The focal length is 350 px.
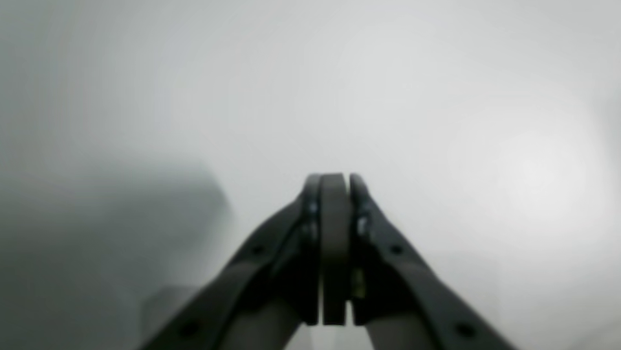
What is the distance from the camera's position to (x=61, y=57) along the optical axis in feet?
0.601

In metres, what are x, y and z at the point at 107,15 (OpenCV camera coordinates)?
(-0.099, -0.077, 0.182)

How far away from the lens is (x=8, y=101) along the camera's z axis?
0.604 feet

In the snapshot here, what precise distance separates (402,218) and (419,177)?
2.3 cm

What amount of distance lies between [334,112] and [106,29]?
0.389ft

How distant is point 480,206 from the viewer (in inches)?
7.11

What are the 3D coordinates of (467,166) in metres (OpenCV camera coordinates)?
(0.082, -0.005, 0.181)

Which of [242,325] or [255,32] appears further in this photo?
[255,32]

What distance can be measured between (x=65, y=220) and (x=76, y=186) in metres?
0.018

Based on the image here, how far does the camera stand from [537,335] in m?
0.178

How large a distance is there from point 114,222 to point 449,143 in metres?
0.176

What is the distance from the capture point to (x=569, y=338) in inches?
6.99

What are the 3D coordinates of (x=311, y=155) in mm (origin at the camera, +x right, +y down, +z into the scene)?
(1, -10, 183)

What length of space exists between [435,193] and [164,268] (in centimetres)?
14.6

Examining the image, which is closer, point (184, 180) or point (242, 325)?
point (242, 325)

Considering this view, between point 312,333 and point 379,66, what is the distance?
144mm

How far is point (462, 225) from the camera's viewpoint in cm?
18.1

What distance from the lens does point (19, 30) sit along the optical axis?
0.603 feet

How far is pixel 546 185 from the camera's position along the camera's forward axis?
0.586 feet

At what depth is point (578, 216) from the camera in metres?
0.178
